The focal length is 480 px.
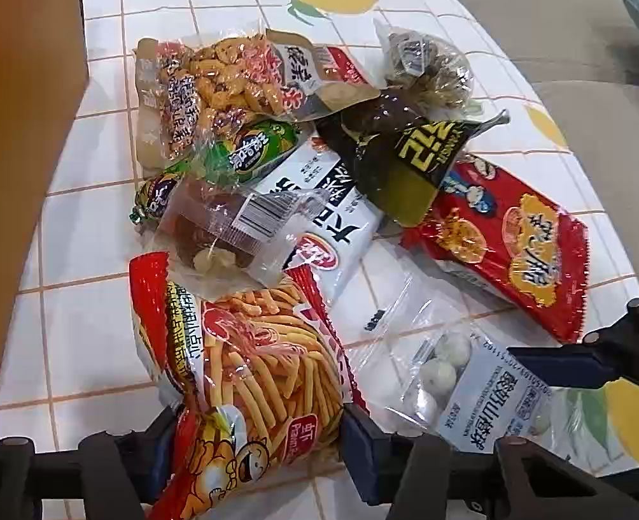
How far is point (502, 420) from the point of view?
184mm

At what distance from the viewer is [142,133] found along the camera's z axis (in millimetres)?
207

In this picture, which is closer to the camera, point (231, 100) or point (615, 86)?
point (231, 100)

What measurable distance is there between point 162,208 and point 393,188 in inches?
3.97

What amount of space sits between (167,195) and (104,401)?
8.7 centimetres

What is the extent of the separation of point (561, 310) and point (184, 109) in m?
0.207

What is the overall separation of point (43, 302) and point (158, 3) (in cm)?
22.5

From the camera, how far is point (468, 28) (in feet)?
1.159

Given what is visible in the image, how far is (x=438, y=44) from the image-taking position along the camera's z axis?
259mm

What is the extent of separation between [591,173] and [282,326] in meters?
0.306

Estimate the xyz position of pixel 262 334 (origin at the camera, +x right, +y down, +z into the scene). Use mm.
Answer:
(-16, 21, 134)

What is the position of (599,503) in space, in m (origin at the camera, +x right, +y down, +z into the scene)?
(0.050, 0.040, 0.063)

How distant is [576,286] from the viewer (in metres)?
0.226

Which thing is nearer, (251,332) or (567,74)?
(251,332)

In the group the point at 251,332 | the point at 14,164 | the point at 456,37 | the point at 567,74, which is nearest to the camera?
the point at 251,332

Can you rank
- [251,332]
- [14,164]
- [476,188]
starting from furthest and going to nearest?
[476,188] → [14,164] → [251,332]

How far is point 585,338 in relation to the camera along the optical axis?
18.7cm

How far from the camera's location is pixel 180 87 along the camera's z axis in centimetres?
21.5

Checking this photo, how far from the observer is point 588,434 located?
0.687 ft

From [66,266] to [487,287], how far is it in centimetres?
19.3

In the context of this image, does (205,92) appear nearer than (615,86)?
Yes

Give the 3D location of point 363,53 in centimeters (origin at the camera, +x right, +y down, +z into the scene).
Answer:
(3.2, -13.9, 30.0)

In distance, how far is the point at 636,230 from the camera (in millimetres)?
310
